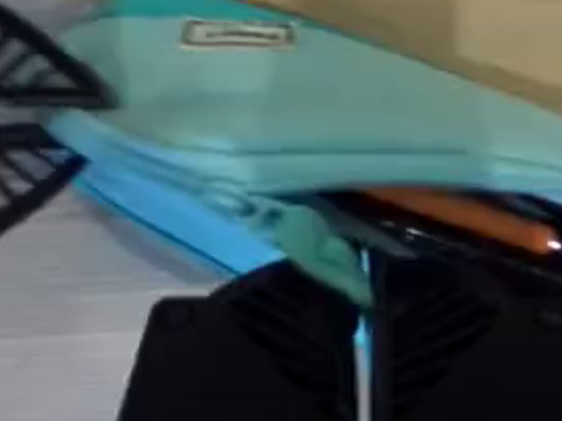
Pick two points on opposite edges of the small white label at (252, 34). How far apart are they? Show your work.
Real size ~ 3.2 cm
Endpoints: (184, 34), (292, 34)
Size in the image = 292 - 184 = 108 px
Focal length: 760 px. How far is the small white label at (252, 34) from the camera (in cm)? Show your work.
Depth = focal length * real size / size in the image = 760 * 3.2 / 108 = 22.5 cm
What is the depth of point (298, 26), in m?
0.24
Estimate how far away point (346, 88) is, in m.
0.21
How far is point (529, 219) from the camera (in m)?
0.25
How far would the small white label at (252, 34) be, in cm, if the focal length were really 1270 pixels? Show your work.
Depth = focal length * real size / size in the image = 1270 * 3.2 / 108 = 37.6 cm
